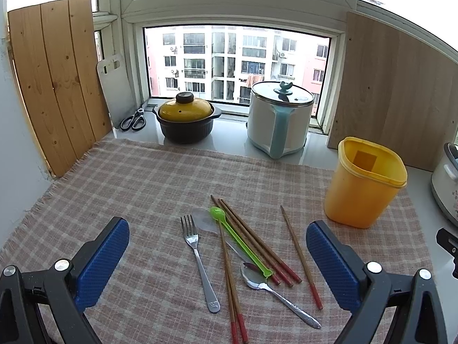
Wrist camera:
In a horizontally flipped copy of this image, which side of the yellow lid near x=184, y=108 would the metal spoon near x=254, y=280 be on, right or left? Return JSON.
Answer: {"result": "left"}
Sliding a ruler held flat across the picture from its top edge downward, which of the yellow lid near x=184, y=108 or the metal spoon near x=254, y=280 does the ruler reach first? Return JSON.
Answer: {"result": "the yellow lid"}
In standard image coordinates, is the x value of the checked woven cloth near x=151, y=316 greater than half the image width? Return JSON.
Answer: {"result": "no"}
